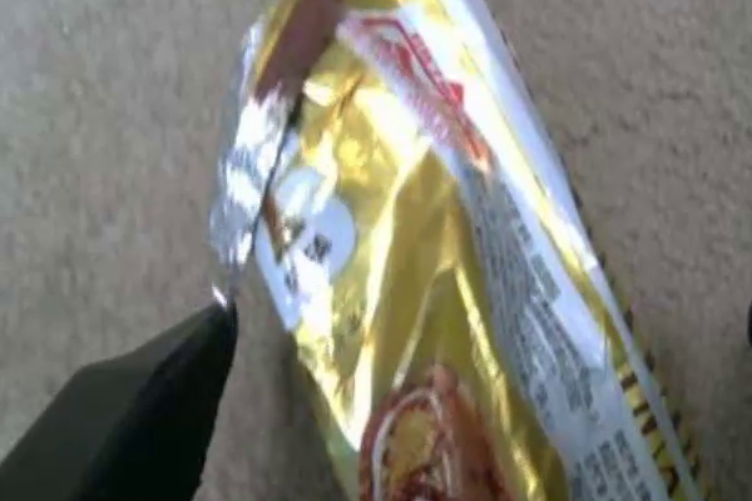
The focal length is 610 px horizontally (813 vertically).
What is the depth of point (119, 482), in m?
0.08
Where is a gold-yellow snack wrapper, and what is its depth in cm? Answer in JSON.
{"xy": [464, 367], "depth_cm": 10.6}
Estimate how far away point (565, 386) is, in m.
0.12
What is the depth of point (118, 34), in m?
0.14
